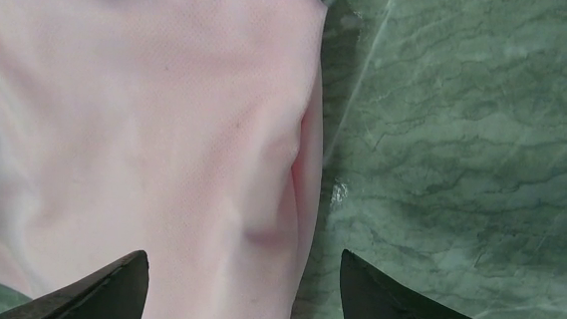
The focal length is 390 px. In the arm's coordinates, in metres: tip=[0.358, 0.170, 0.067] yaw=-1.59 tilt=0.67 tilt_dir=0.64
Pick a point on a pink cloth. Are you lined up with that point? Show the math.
Pink cloth: at (116, 115)
Where the gripper would land, going straight down: (262, 242)
Error right in the image ≈ -0.082 m
Error up in the image ≈ 0.047 m
Image right, in the arm's axes = (cos(yaw), sin(yaw)) = (cos(-1.59), sin(-1.59)) = (-0.019, -1.000)
Image up, in the arm's axes = (-sin(yaw), cos(yaw)) = (1.000, -0.019)
Move = error right × image right + error up × image up = -0.082 × (-0.019, -1.000) + 0.047 × (1.000, -0.019) = (0.049, 0.081) m
New position = tip + move = (0.358, 0.170) + (0.049, 0.081) = (0.407, 0.251) m
Distance to move = √(0.049² + 0.081²) = 0.095 m
Lined up (within 0.02 m)? 0.095 ≥ 0.02, so no
